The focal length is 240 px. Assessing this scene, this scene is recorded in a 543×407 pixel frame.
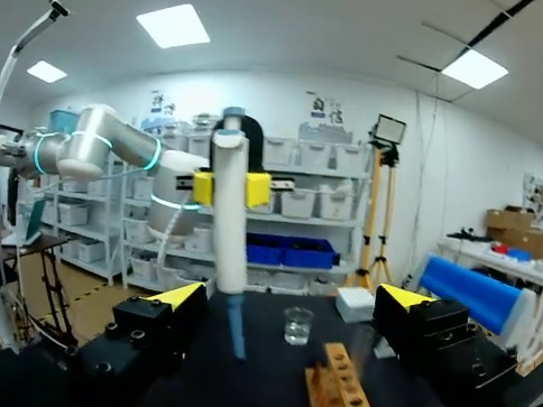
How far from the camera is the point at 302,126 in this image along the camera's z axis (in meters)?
2.450

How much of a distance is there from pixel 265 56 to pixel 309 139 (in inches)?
41.94

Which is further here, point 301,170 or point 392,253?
point 392,253

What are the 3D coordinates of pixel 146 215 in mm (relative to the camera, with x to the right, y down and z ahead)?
(-1479, 142, 2515)

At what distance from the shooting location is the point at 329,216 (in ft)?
6.247

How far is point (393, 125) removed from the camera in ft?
5.323

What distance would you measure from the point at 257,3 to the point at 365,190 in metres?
1.985

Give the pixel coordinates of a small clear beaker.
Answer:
(298, 326)

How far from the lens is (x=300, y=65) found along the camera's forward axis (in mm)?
2369

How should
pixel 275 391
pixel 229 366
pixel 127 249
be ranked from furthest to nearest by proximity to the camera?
pixel 127 249 > pixel 229 366 > pixel 275 391

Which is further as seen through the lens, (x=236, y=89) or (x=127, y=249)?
(x=236, y=89)

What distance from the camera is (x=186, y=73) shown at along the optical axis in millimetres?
2550

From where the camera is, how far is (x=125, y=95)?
8.559ft

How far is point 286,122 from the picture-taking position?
8.106 feet

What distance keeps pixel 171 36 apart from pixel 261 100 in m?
1.267

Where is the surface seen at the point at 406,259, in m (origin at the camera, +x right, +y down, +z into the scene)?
(1.578, 0.667, 2.405)

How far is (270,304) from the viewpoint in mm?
749

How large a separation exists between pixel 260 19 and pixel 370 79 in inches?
59.22
